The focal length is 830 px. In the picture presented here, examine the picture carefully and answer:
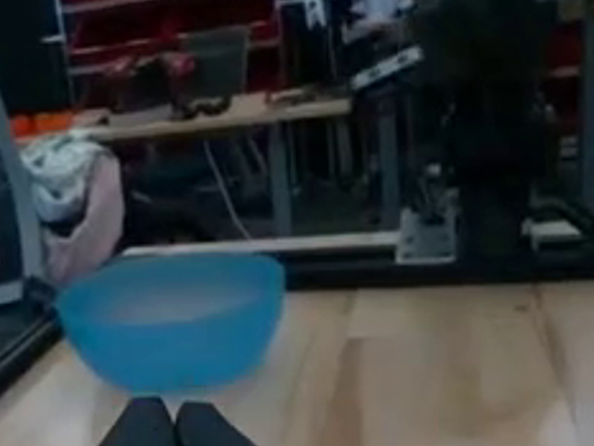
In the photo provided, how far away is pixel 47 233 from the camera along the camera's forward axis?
197.3 centimetres

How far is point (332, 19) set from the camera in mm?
2719

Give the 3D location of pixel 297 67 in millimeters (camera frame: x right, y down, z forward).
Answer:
(-20, -642, 3593)

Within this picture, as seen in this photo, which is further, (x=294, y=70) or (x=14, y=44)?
(x=14, y=44)

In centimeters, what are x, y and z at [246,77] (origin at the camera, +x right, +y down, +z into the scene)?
(-23.4, -61.8, 364.3)

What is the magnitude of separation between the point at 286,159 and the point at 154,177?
0.539 metres

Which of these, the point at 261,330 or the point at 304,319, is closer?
the point at 261,330

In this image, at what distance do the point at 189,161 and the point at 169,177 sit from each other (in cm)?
10.1

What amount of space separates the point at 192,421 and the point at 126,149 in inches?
119.71

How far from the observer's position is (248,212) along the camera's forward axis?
338.5 cm

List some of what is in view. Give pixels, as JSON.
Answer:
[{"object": "pale blue bowl", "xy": [172, 319]}]

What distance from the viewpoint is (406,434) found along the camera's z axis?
0.501 m

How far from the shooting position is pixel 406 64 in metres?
0.599

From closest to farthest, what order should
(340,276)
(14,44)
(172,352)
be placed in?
1. (172,352)
2. (340,276)
3. (14,44)

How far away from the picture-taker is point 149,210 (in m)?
2.743

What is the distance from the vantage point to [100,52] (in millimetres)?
4028

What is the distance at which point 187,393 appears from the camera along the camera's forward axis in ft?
1.875

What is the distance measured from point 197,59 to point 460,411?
2.738 m
